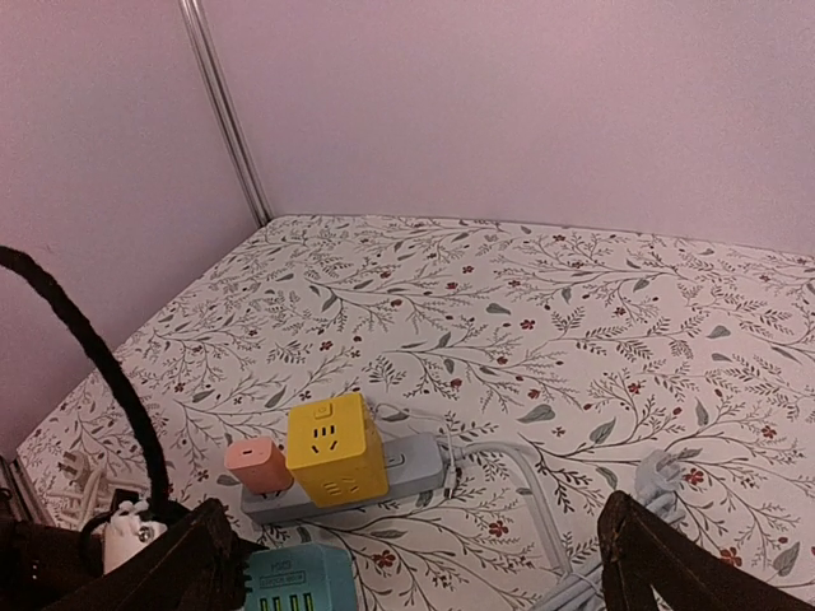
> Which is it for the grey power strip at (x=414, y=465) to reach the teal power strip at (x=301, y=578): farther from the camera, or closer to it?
Closer
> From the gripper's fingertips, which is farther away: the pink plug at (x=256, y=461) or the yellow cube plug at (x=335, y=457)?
The pink plug
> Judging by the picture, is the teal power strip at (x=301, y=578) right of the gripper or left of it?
Left
